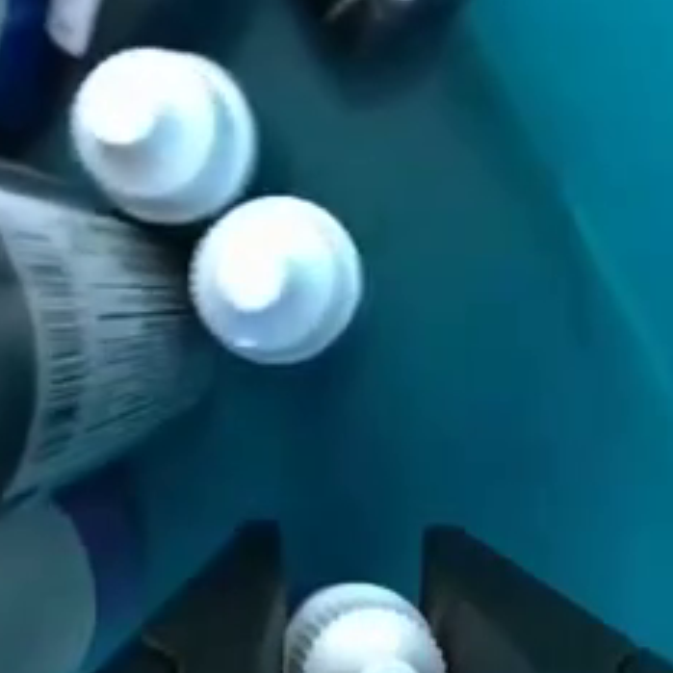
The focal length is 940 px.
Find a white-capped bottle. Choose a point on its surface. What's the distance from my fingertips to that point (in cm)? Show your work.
Where the fingertips would meet: at (373, 577), depth ~ 11.0 cm
White-capped bottle: at (275, 270), depth ~ 9.3 cm
Ahead = object depth - fingertip depth = 9.3 - 11.0 = -1.7 cm
Right of the fingertips ~ -1.1 cm
Down from the fingertips ~ -3.3 cm
Total distance = sqrt(ahead**2 + right**2 + down**2) = sqrt((-1.7)**2 + (-1.1)**2 + (-3.3)**2) = 3.9 cm
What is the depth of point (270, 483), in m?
0.135
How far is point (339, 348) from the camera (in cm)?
13.1
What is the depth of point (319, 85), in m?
0.125
